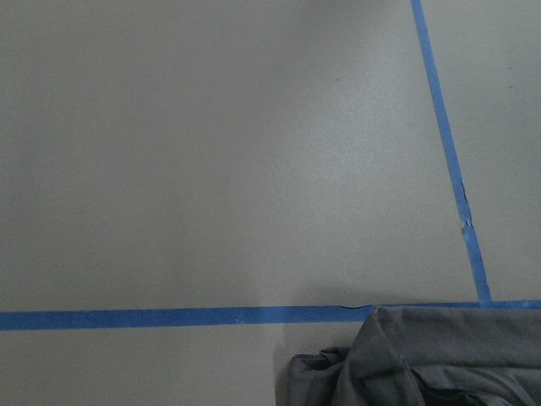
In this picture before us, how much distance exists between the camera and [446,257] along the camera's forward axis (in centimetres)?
27.5

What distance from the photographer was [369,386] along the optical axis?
0.227m

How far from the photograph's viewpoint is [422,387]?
0.781ft

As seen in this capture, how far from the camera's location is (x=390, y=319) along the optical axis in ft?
0.818

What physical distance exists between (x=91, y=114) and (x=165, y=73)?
61 mm

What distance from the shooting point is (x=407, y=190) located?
0.289m

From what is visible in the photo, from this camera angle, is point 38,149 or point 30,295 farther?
point 38,149

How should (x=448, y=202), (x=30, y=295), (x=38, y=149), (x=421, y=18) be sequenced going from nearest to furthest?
1. (x=30, y=295)
2. (x=38, y=149)
3. (x=448, y=202)
4. (x=421, y=18)

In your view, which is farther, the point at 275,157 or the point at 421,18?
the point at 421,18

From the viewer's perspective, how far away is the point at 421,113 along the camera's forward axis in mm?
315

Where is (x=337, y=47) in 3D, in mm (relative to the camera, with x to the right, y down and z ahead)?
(55, -130, 326)

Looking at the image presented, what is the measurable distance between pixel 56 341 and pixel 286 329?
132 mm

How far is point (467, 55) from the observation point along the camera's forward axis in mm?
346

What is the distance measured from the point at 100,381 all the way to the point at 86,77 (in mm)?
203

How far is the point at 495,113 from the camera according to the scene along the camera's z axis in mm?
328

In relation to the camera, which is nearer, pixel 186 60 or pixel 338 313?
pixel 338 313

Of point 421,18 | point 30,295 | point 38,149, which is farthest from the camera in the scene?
point 421,18

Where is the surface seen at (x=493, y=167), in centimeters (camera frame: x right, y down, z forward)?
(17.4, -2.9, 30.8)

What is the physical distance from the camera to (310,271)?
0.843ft

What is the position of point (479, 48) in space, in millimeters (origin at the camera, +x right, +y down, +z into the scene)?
(187, -140, 351)

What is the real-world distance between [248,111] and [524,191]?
22.3cm

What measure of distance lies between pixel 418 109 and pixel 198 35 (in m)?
0.184

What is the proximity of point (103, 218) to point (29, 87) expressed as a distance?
0.111 metres
